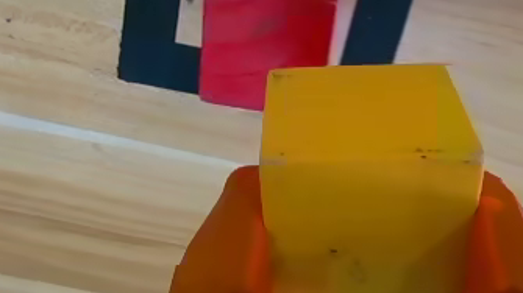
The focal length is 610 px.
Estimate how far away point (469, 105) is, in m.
0.241
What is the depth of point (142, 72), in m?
0.237
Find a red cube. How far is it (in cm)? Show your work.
Pixel: (267, 24)
Edges: (202, 23), (329, 42)
Apparent span = sqrt((329 - 202)^2 + (42 - 23)^2) = 128 px
Actual span ≈ 3.8 cm
Depth = focal length * actual span / apparent span = 610 * 3.8 / 128 = 18.1 cm
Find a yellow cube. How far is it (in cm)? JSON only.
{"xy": [369, 184], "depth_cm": 11.7}
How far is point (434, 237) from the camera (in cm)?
12.4
